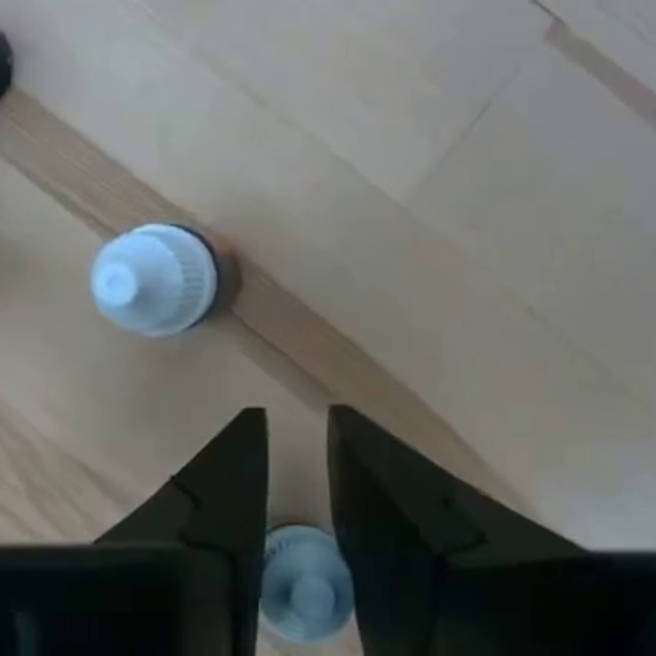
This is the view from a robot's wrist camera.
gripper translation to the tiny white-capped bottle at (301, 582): Left 0.00 m / down 0.01 m / back 0.03 m.
